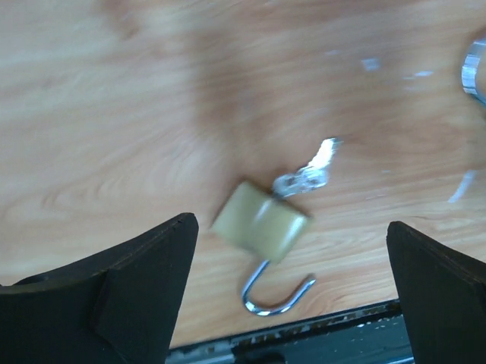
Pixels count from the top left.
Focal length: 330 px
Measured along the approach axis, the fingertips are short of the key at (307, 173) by 92 millimetres.
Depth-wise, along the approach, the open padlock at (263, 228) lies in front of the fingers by 57 millimetres.
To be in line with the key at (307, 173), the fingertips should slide 11 millimetres right.
